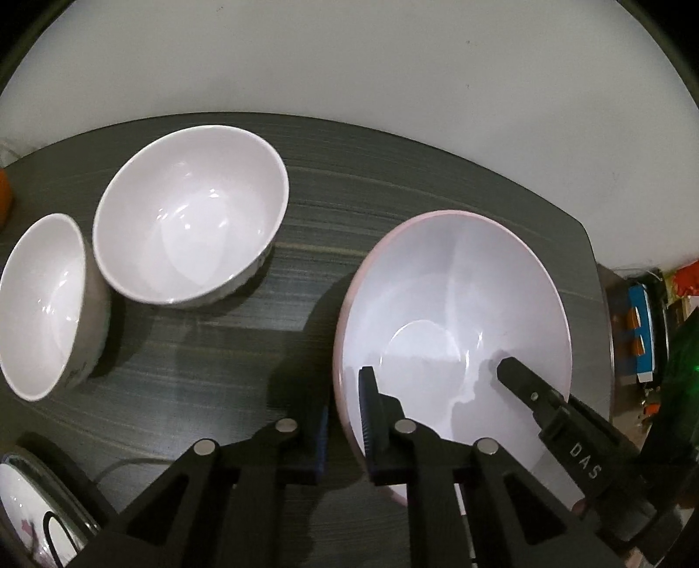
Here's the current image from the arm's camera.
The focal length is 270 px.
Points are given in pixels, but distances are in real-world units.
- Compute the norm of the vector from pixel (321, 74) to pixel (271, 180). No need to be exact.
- Around 14 cm, point to point.
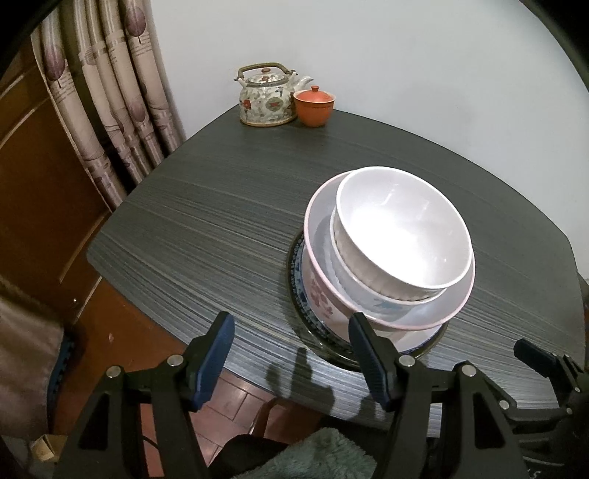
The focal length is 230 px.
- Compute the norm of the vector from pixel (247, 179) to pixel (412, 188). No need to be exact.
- Around 24 cm, point to point.
